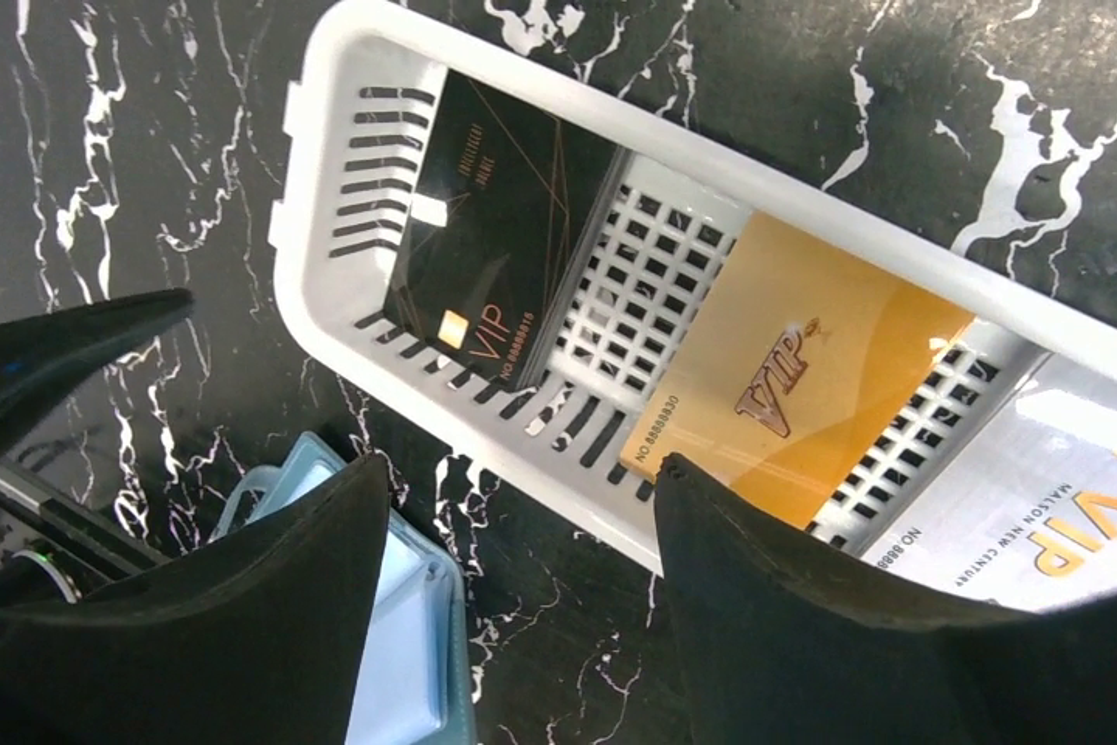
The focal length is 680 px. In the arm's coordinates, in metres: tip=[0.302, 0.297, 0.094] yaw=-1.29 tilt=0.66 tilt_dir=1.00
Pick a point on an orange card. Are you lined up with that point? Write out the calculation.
Orange card: pixel (799, 365)
Going straight down, the gripper lands at: (628, 359)
Gap right in the picture ≈ 0.051 m
Gap up in the picture ≈ 0.012 m
Picture right, in the arm's axes = (cos(yaw), sin(yaw)) = (cos(-1.29), sin(-1.29)) = (0.277, -0.961)
Picture up, in the arm's axes = (-sin(yaw), cos(yaw)) = (0.961, 0.277)
Move = gap right × picture right + gap up × picture up = 0.051 × (0.277, -0.961) + 0.012 × (0.961, 0.277) = (0.026, -0.046) m
New position = tip + move = (0.302, 0.297) + (0.026, -0.046) = (0.328, 0.251) m
Distance to move = √(0.026² + (-0.046)²) = 0.053 m
Lined up (within 0.02 m)? 0.053 ≥ 0.02, so no
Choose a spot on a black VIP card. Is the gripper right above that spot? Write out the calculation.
Black VIP card: pixel (492, 233)
Going straight down, the gripper lands at: (628, 359)
Gap right in the picture ≈ -0.039 m
Gap up in the picture ≈ 0.038 m
Picture right, in the arm's axes = (cos(yaw), sin(yaw)) = (cos(-1.29), sin(-1.29)) = (0.277, -0.961)
Picture up, in the arm's axes = (-sin(yaw), cos(yaw)) = (0.961, 0.277)
Move = gap right × picture right + gap up × picture up = -0.039 × (0.277, -0.961) + 0.038 × (0.961, 0.277) = (0.026, 0.048) m
New position = tip + move = (0.302, 0.297) + (0.026, 0.048) = (0.328, 0.345) m
Distance to move = √(0.026² + 0.048²) = 0.055 m
Lined up (within 0.02 m)? 0.055 ≥ 0.02, so no
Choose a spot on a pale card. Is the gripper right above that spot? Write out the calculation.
Pale card: pixel (1034, 520)
Going straight down, the gripper lands at: (628, 359)
Gap right in the picture ≈ 0.110 m
Gap up in the picture ≈ -0.019 m
Picture right, in the arm's axes = (cos(yaw), sin(yaw)) = (cos(-1.29), sin(-1.29)) = (0.277, -0.961)
Picture up, in the arm's axes = (-sin(yaw), cos(yaw)) = (0.961, 0.277)
Move = gap right × picture right + gap up × picture up = 0.110 × (0.277, -0.961) + (-0.019) × (0.961, 0.277) = (0.012, -0.111) m
New position = tip + move = (0.302, 0.297) + (0.012, -0.111) = (0.314, 0.186) m
Distance to move = √(0.012² + (-0.111)²) = 0.112 m
Lined up (within 0.02 m)? 0.112 ≥ 0.02, so no
